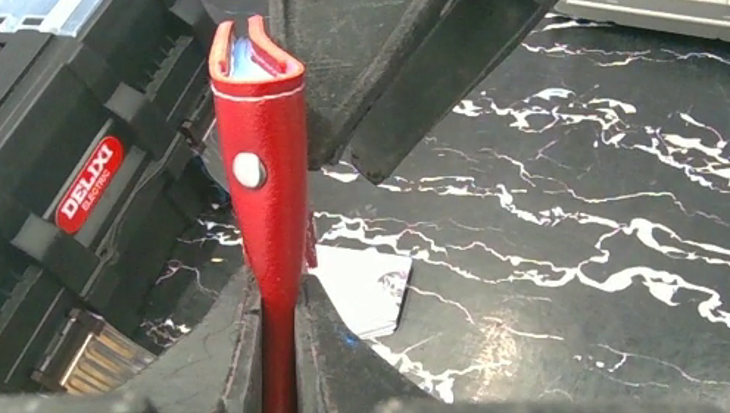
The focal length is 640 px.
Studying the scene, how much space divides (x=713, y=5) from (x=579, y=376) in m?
0.32

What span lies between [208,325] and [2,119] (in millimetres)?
364

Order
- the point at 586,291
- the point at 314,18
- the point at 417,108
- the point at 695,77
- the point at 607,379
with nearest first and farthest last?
the point at 314,18 → the point at 417,108 → the point at 607,379 → the point at 586,291 → the point at 695,77

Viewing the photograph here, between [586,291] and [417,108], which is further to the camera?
[586,291]

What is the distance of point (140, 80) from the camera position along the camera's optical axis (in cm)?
46.9

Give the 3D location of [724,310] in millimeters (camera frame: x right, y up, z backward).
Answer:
(233, -68, -442)

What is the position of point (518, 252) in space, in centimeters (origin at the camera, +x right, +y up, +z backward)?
(11.4, -3.4, -49.5)

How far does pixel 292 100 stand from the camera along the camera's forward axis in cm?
10.4

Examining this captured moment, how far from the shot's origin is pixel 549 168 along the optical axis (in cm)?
53.3

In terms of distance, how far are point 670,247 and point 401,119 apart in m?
0.34

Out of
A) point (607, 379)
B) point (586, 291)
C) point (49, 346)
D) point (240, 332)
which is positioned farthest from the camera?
point (586, 291)

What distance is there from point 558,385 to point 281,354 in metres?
0.35

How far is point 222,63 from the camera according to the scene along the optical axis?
10.7 centimetres

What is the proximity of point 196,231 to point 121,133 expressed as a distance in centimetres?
14.1

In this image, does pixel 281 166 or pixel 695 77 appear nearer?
pixel 281 166

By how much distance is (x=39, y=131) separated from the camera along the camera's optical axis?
397 millimetres

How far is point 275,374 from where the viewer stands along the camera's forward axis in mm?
124

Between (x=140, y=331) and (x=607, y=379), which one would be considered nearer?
(x=607, y=379)

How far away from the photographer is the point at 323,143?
14.0 cm

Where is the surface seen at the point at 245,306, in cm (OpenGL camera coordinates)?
(-2.2, -1.8, -11.5)

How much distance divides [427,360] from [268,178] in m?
0.37

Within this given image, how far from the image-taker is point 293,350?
0.409 feet

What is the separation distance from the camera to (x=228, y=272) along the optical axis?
0.53 m
